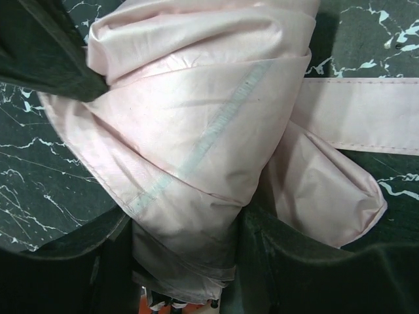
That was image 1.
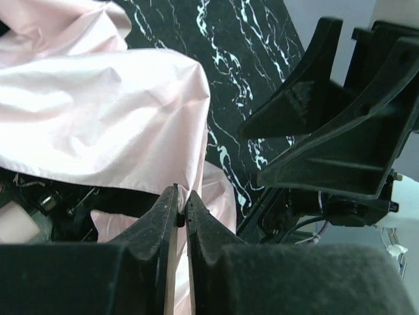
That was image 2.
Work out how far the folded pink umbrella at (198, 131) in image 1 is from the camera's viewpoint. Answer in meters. 0.085 m.
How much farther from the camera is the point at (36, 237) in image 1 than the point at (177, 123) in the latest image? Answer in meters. 0.076 m.
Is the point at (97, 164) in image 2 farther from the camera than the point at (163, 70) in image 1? Yes.
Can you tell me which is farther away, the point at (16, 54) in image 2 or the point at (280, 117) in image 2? The point at (280, 117) in image 2.
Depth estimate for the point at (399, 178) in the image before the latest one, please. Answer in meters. 0.121 m.
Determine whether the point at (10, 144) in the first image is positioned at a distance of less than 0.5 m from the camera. Yes.
